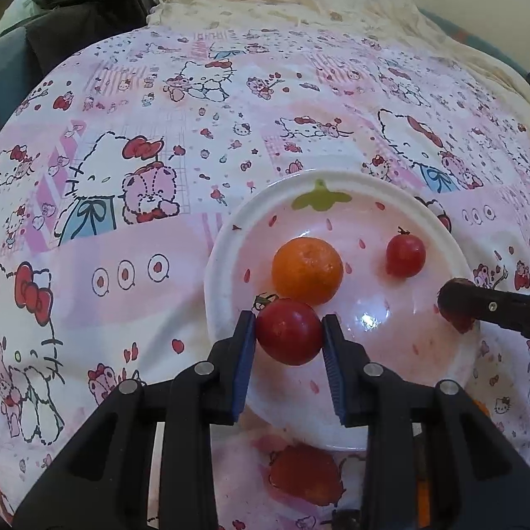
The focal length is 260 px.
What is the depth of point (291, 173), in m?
0.197
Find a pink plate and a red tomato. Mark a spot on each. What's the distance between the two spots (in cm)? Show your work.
Pink plate: pixel (353, 210), depth ≈ 20.5 cm
Red tomato: pixel (289, 329), depth ≈ 11.0 cm
Gap across the image ≈ 8.8 cm
Depth gap = 20.5 − 11.0 = 9.5 cm
Distance = √(gap across the image² + depth gap²) = √(8.8² + 9.5²) = 12.9 cm
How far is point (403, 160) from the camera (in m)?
0.237
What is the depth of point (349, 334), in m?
0.164
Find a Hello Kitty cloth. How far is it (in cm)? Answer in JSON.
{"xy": [101, 197], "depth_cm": 15.0}
